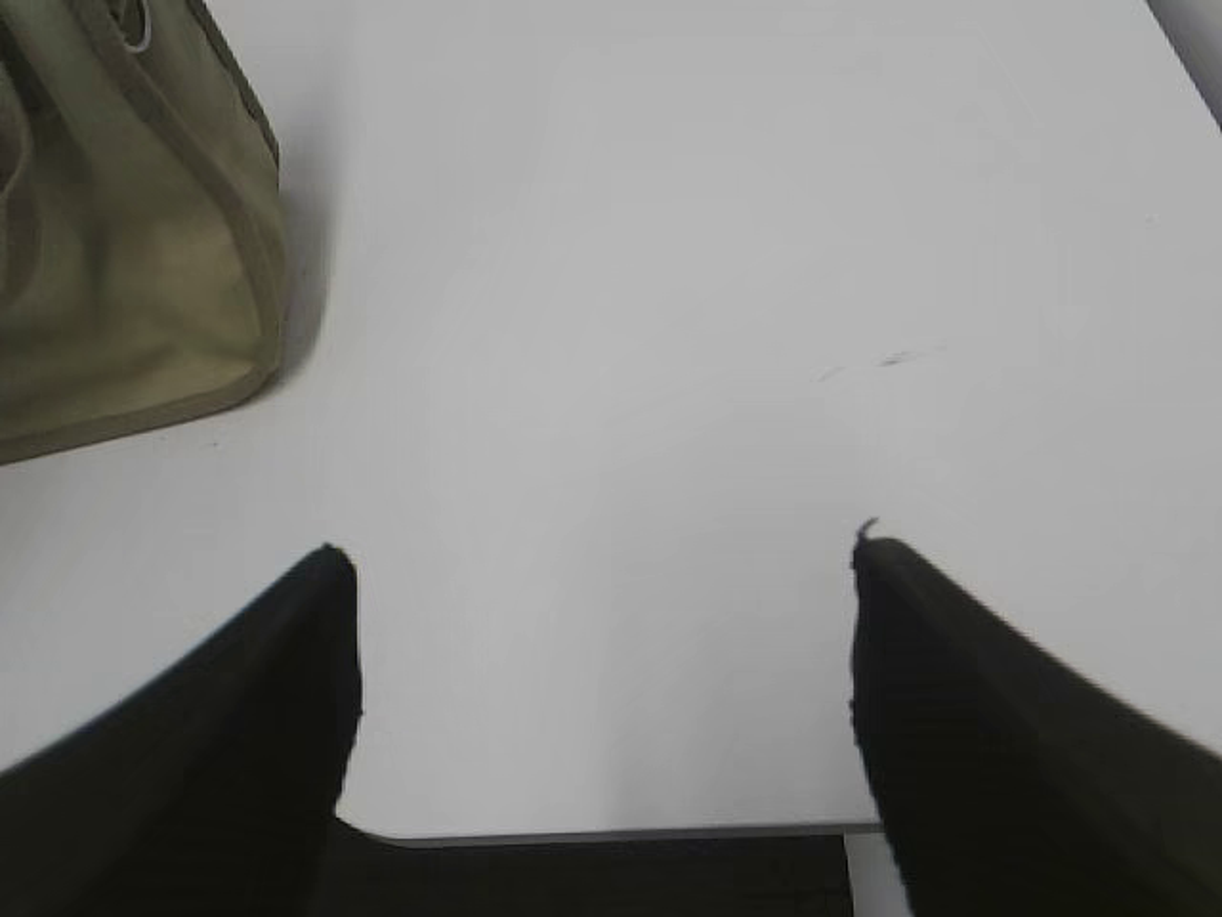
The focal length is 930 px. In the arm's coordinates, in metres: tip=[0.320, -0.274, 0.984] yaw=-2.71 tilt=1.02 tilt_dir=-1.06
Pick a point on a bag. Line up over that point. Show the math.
Bag: pixel (142, 228)
Going straight down, the gripper lands at: (679, 876)
Gap right in the image ≈ -0.198 m
Gap up in the image ≈ 0.231 m
Image right, in the arm's axes = (cos(yaw), sin(yaw)) = (cos(-2.71), sin(-2.71)) = (-0.908, -0.418)
Image up, in the arm's axes = (-sin(yaw), cos(yaw)) = (0.418, -0.908)
Move = gap right · image right + gap up · image up = -0.198 · (-0.908, -0.418) + 0.231 · (0.418, -0.908) = (0.276, -0.127) m
Goal = tip + move = (0.320, -0.274) + (0.276, -0.127) = (0.596, -0.401) m
Distance to move = √(0.276² + (-0.127)²) = 0.304 m
Already lined up (within 0.02 m)? 0.304 ≥ 0.02, so no
